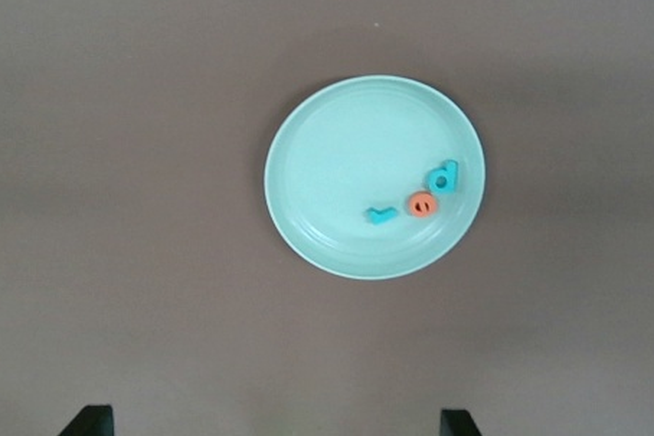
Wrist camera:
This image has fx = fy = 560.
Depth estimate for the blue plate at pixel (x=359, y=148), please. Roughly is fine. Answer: 51 centimeters
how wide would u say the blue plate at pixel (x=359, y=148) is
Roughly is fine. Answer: 20 centimeters
